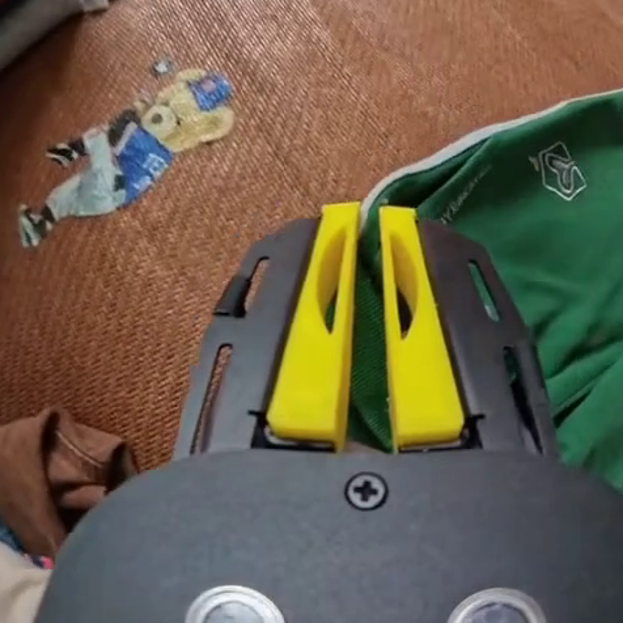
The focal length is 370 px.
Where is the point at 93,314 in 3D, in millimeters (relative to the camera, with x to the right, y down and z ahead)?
(-227, 15, 359)

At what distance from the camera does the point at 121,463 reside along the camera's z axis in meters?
0.34

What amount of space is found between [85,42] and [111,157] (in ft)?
0.69

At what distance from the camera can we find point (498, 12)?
415 mm

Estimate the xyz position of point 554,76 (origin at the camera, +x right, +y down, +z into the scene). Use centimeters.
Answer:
(38.4, -35.4, 41.3)

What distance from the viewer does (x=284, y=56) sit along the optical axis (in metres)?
0.39

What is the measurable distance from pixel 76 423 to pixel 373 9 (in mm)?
638

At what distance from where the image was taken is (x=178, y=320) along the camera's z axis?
1.203 ft

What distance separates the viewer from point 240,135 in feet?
1.26

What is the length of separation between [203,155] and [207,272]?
0.437 ft

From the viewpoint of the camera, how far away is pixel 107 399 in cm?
35.3

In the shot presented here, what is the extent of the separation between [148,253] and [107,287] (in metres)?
0.06

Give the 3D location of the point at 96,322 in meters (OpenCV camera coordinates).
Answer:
(-0.223, 0.023, 0.359)

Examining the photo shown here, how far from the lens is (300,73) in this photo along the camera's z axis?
388mm

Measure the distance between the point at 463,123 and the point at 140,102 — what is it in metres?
0.41

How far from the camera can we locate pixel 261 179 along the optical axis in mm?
382

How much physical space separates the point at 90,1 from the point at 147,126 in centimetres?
27.1

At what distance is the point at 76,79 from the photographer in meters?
0.38
